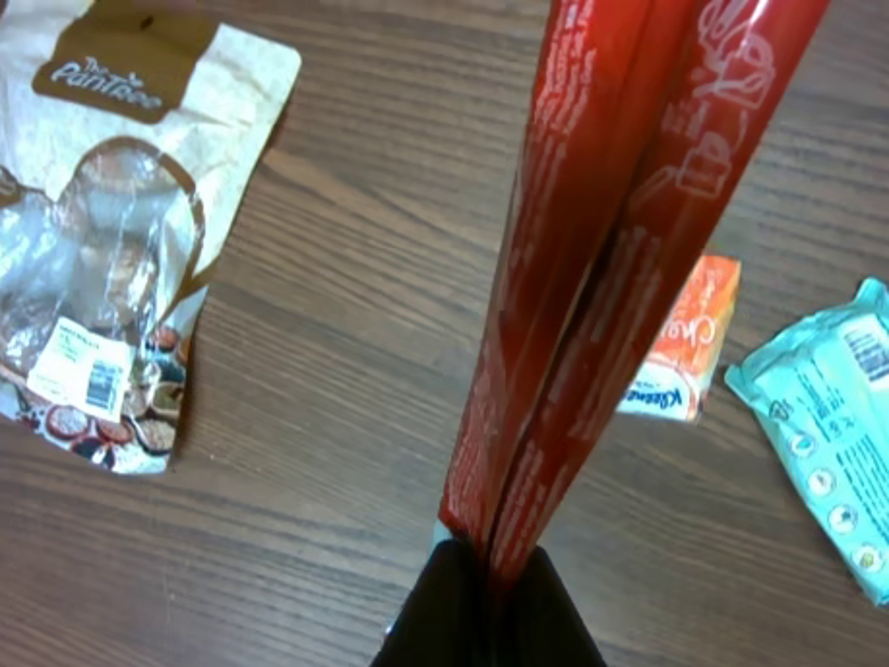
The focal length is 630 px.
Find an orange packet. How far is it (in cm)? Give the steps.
Position in the image: (684, 365)
Endpoints: (654, 418), (738, 262)
Size in pixels = √((738 - 654)² + (418 - 262)²) = 177 px
Real size ≈ 7.5 cm
Distance from the camera = focal length × real size / size in pixels = 630 × 7.5 / 177 = 26.7 cm
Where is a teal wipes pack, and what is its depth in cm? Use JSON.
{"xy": [874, 437], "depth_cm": 26.8}
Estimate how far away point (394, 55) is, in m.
0.300
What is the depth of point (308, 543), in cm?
32.7
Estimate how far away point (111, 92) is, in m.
0.297
